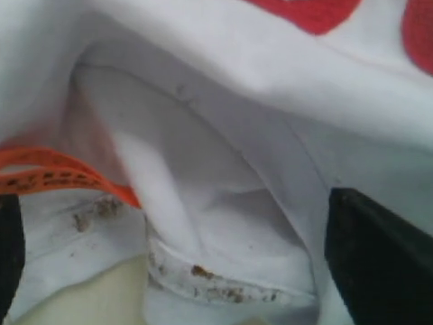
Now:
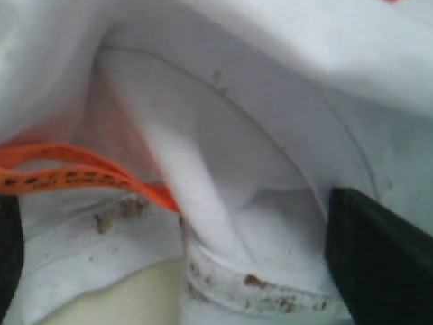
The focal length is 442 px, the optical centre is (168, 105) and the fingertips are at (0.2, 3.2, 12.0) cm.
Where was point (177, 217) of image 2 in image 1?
[142, 214]
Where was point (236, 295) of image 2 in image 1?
[185, 284]
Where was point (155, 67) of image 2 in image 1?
[125, 82]
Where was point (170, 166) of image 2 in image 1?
[134, 169]
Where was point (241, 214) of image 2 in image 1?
[204, 214]
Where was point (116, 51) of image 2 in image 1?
[91, 69]
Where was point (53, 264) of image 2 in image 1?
[37, 260]
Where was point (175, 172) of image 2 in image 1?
[138, 174]
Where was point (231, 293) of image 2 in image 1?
[180, 282]
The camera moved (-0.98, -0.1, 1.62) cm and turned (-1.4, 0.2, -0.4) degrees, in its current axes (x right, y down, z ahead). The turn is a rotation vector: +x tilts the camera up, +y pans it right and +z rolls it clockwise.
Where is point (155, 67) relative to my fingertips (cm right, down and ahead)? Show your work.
In image 1: (125, 82)
Lens distortion: small
Without the rotation = (125, 82) rotated by (1.4, -0.2, 0.4) degrees = (124, 71)
Parallax in x = 124 - 155 = -31 px
Pixels from centre = 124 - 168 = -44 px
Depth = (focal length × move right - pixels from centre × move ahead) / parallax = (442 × (-0.98) - (-44) × 1.62) / (-31) = (-433.16 - (-71.28)) / (-31) = -361.88 / (-31) = 11.7 cm
Right of the camera = (x - centre x) × depth / focal length = (155 - 168) × 11.7 / 442 = -0.3 cm
Down from the camera = (y - centre y) × depth / focal length = (67 - 105) × 11.7 / 442 = -1.0 cm
Offset = (right, down, depth) - fingertips = (-0.3, -1.0, 11.7) - (0.2, 3.2, 12.0) = (-0.5, -4.2, -0.3) cm
Is that point where the fingertips would close? no
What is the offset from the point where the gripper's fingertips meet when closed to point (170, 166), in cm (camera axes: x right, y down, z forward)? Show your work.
In image 1: (134, 169)
Lens distortion: small
Without the rotation = (134, 169) rotated by (1.4, -0.2, 0.4) degrees = (132, 158)
Parallax in x = 132 - 170 = -38 px
Pixels from centre = 132 - 168 = -36 px
Depth = (focal length × move right - pixels from centre × move ahead) / parallax = (442 × (-0.98) - (-36) × 1.62) / (-38) = (-433.16 - (-58.32)) / (-38) = -374.84 / (-38) = 9.9 cm
Right of the camera = (x - centre x) × depth / focal length = (170 - 168) × 9.9 / 442 = 0.0 cm
Down from the camera = (y - centre y) × depth / focal length = (166 - 105) × 9.9 / 442 = 1.4 cm
Offset = (right, down, depth) - fingertips = (0.0, 1.4, 9.9) - (0.2, 3.2, 12.0) = (-0.2, -1.8, -2.1) cm
Is that point where the fingertips would close? no
